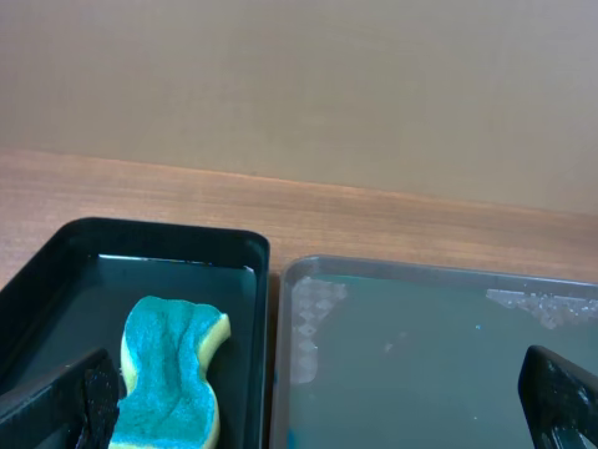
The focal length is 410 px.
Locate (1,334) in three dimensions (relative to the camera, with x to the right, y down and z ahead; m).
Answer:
(-0.203, 0.076, 0.285)

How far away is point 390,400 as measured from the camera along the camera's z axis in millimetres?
292

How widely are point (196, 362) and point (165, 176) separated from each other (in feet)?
1.223

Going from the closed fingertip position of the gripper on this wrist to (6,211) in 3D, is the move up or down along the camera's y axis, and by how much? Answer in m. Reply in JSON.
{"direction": "up", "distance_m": 0.048}

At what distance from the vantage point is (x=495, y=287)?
0.430m

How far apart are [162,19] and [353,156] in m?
0.308

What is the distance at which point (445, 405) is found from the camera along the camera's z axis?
293mm

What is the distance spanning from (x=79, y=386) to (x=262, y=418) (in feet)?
0.641

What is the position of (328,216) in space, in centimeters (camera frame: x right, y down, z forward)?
(3.9, -1.1, 53.6)

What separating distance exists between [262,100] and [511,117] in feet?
1.178

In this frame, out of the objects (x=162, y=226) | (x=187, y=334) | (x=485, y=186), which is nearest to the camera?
(x=187, y=334)

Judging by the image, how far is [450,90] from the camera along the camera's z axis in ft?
1.809

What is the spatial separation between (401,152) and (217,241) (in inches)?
13.16

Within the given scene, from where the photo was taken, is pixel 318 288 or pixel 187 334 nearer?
pixel 187 334

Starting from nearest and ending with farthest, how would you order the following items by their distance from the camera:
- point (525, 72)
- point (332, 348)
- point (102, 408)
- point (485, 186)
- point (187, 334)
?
point (102, 408) < point (187, 334) < point (332, 348) < point (525, 72) < point (485, 186)

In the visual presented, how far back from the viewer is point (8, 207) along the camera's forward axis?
0.461m

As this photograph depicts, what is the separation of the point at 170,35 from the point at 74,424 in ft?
1.735

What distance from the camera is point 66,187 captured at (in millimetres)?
517

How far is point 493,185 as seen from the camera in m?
0.626

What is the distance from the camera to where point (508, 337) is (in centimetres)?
36.6

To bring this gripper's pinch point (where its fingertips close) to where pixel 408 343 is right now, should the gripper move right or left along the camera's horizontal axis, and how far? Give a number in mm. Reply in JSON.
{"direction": "right", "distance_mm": 91}

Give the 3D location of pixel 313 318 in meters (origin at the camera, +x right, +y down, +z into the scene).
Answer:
(0.013, 0.083, 0.358)

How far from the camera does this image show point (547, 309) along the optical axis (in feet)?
1.345

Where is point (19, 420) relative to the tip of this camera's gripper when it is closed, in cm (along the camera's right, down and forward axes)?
(-5.0, -0.2, -2.7)

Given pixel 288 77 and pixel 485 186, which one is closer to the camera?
pixel 288 77

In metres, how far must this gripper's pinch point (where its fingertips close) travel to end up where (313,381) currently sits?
0.221
